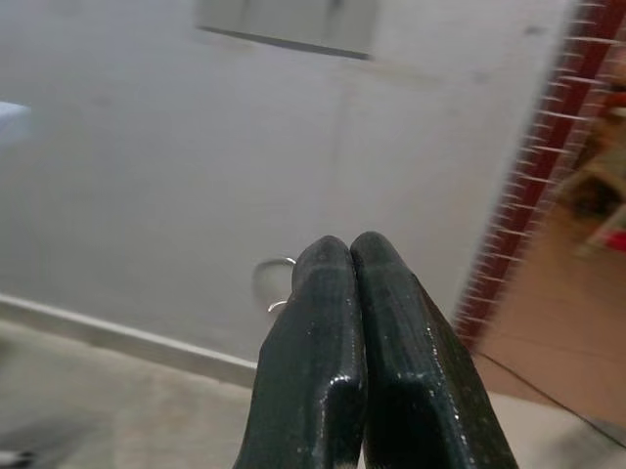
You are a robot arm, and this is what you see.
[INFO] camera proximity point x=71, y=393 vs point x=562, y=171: point x=562, y=171
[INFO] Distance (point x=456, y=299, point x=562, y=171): 32 centimetres
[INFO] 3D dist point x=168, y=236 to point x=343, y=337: 86 centimetres
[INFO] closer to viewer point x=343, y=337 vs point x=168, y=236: point x=343, y=337
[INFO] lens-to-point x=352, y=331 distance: 6 centimetres
